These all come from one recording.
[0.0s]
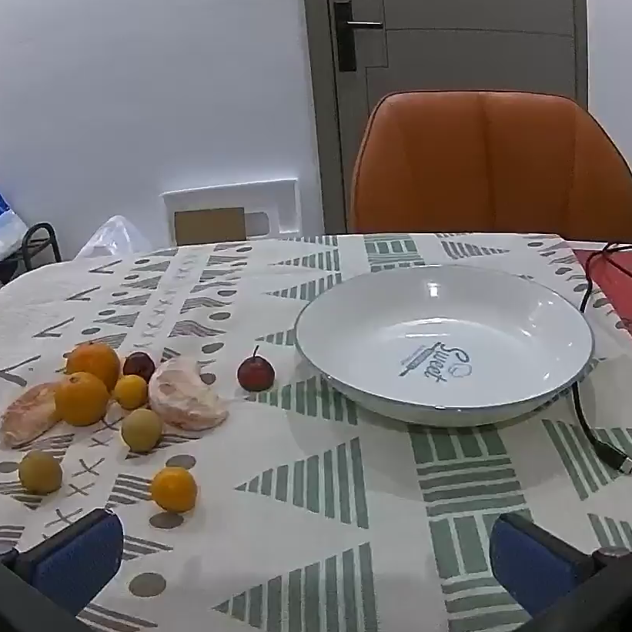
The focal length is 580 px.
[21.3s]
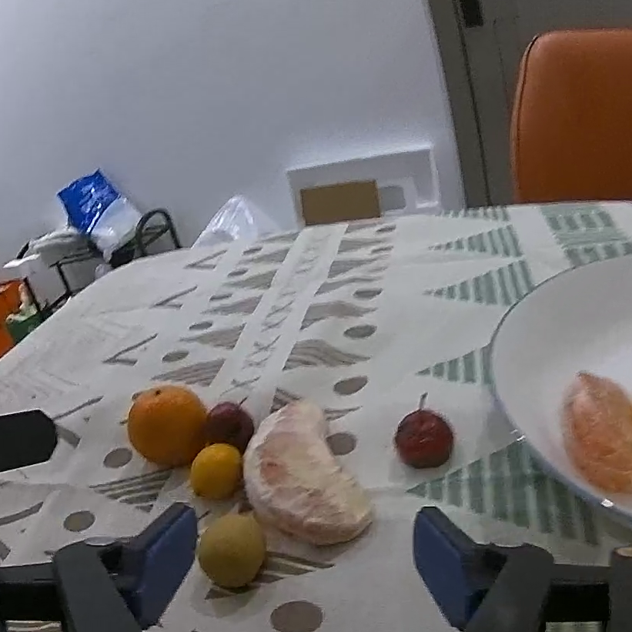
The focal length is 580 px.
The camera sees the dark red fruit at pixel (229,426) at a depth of 26.7 cm.
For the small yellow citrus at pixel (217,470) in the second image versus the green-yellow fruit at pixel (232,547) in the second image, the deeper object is the small yellow citrus.
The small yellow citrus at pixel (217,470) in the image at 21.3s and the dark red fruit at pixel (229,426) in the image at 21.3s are 2.6 cm apart.
